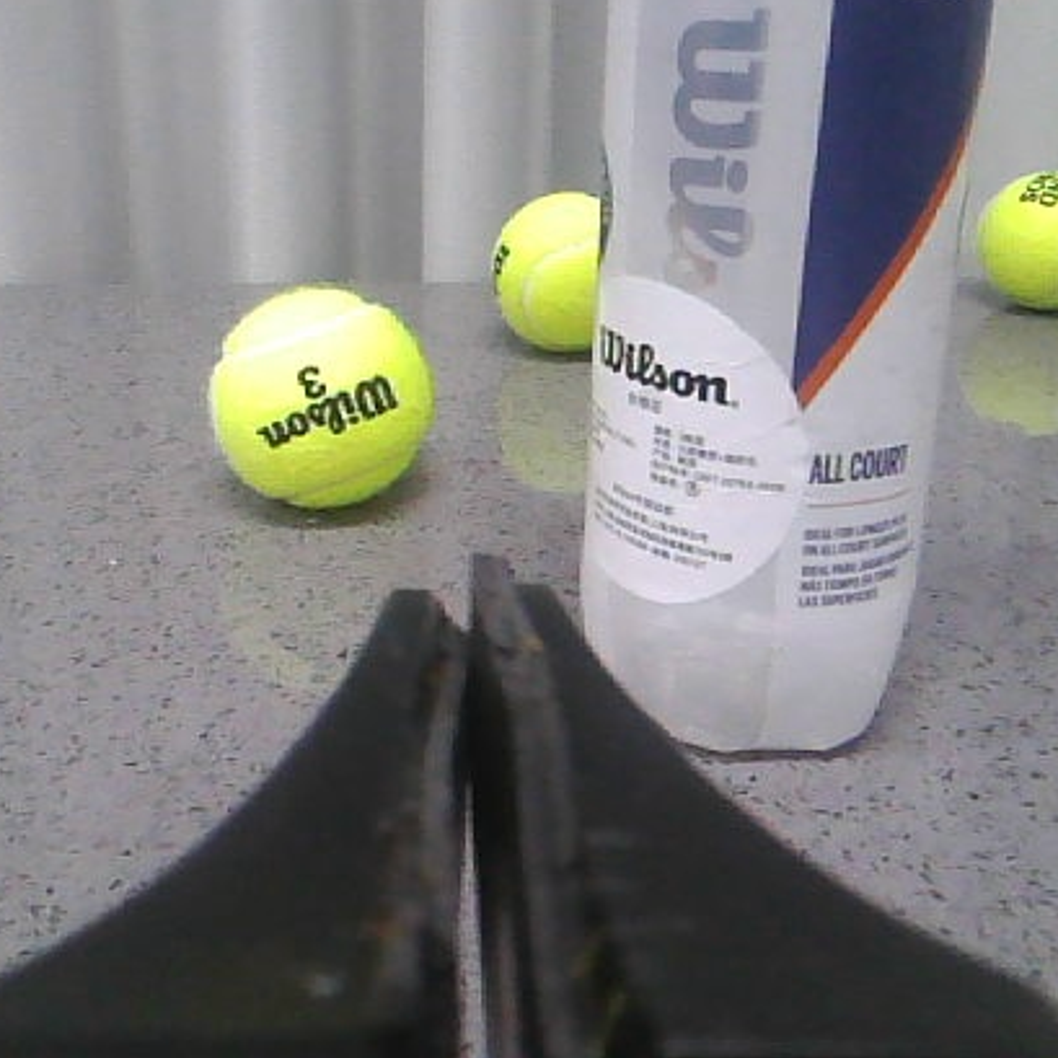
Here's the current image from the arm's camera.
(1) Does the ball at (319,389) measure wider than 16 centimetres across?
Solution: No.
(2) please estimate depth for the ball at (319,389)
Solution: 36.4 centimetres.
